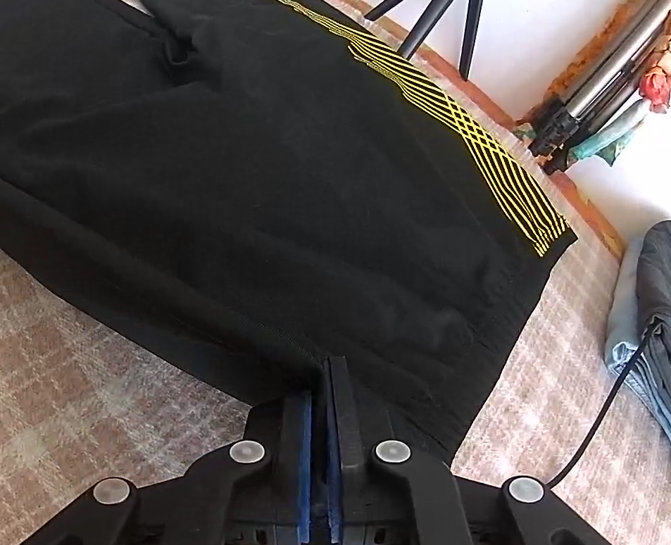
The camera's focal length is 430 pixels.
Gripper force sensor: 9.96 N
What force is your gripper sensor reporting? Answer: 9.96 N
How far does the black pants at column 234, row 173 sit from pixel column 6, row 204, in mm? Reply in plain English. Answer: Straight-line distance, pixel column 6, row 204 to the black pants at column 234, row 173: 113 mm.
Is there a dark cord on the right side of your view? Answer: Yes, a thin dark cord runs down from the folded fabric on the right.
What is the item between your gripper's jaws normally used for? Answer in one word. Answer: Wearing
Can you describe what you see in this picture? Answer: A black gripper is holding the edge of a black garment with a yellow line pattern, spread out on a checked surface, with some folded fabric off to the right.
